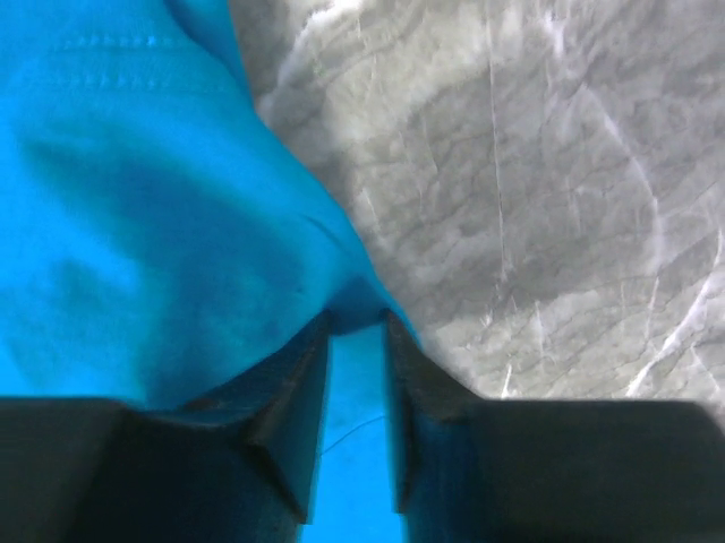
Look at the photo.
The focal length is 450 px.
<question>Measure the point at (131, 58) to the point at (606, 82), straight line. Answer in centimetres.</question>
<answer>11.3</answer>
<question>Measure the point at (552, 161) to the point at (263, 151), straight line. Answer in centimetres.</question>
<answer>7.8</answer>
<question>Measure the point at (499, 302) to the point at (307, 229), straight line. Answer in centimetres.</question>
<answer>6.7</answer>
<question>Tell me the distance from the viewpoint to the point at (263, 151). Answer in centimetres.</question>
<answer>11.3</answer>
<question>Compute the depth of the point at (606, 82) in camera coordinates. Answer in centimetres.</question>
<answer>11.2</answer>
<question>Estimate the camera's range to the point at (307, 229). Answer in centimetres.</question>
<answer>12.8</answer>
